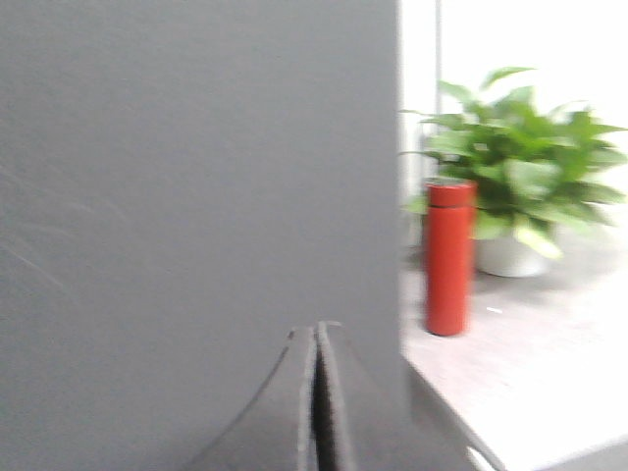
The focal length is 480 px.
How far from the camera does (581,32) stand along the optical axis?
3.546 ft

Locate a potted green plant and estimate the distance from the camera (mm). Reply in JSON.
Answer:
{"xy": [520, 185], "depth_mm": 800}

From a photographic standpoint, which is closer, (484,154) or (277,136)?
(277,136)

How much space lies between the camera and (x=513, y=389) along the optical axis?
2.024 feet

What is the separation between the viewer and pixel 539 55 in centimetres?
106.4

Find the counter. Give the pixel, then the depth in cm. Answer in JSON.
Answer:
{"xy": [529, 373], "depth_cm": 64.8}

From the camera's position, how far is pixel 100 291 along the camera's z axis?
1.107 ft

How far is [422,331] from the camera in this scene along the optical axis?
768 mm

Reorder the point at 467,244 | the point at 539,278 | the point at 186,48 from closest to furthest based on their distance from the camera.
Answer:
the point at 186,48
the point at 467,244
the point at 539,278

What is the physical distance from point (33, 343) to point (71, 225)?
87mm

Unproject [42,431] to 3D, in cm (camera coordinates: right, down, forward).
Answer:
(-19.2, 14.9, 35.0)

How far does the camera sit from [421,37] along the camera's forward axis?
987mm

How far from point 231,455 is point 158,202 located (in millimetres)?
290

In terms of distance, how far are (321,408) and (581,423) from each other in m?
0.577

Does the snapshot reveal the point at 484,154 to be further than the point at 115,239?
Yes

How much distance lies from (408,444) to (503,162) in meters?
0.860

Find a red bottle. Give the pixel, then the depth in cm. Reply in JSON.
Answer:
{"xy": [449, 256], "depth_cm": 71.0}

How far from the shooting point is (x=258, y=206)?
1.174ft

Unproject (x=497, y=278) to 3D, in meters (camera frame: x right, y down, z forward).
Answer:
(0.367, 0.106, 0.957)

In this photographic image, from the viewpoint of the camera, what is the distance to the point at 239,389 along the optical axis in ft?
1.281
